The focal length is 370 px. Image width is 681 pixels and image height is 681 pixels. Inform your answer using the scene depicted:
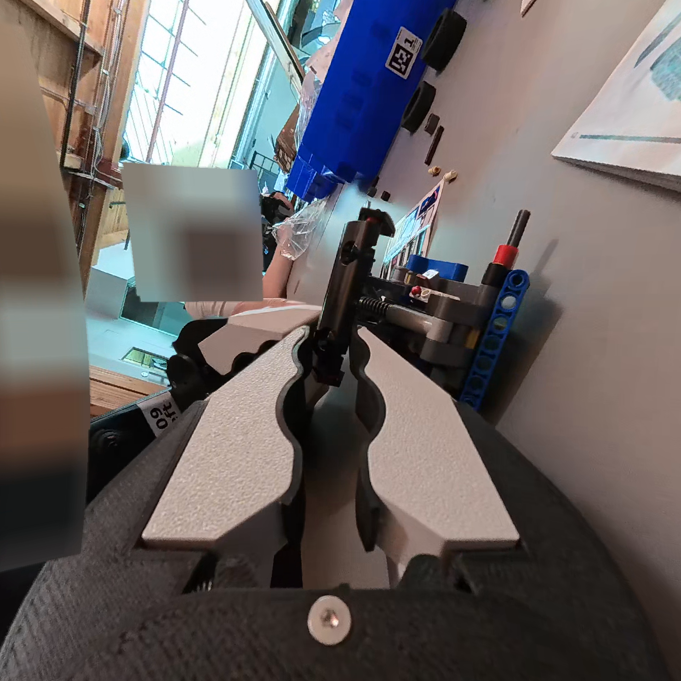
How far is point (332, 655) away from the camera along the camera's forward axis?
1.73 inches

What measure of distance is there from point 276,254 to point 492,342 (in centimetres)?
105.5

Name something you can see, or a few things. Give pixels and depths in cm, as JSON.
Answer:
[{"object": "black pin-jointed plastic link", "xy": [350, 284], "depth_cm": 13.6}, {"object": "chassis", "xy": [452, 308], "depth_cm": 12.5}]

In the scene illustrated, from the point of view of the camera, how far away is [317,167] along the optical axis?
0.661m

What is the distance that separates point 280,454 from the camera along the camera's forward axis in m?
0.077

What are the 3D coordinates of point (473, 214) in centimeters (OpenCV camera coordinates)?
(7.6, -7.1, 22.1)

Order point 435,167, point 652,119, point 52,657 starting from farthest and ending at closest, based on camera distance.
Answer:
point 435,167, point 652,119, point 52,657

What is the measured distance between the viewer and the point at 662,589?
0.263ft

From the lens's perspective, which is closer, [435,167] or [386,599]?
[386,599]

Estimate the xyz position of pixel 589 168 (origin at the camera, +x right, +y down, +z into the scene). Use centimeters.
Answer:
(9.5, -6.6, 15.1)

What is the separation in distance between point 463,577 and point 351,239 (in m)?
0.110

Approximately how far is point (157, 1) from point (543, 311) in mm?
6596

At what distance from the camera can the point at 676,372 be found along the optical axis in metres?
0.095

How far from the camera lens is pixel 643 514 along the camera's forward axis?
89mm

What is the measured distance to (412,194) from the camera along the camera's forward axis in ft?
1.102

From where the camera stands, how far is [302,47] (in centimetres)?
456.2

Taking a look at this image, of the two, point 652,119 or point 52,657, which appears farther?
point 652,119

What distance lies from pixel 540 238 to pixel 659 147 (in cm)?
5.1
